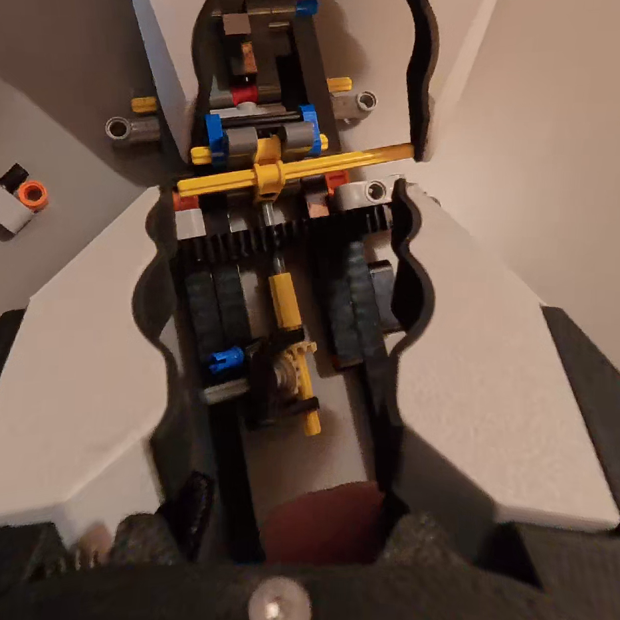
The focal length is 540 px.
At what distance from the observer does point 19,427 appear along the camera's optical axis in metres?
0.071

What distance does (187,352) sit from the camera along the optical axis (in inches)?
6.37

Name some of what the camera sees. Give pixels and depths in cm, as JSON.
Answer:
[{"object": "black tyres", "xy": [214, 293], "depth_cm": 15.6}, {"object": "black toothed rack", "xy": [283, 234], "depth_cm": 15.8}]

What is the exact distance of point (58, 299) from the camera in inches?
3.56

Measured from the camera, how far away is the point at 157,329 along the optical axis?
104mm

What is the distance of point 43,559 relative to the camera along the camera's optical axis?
0.060 meters

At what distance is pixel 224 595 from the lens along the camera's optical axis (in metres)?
0.054

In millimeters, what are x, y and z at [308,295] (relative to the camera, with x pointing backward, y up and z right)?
(-172, 7, -2)

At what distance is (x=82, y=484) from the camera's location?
0.216 ft

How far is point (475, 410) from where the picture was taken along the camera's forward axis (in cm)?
7.7
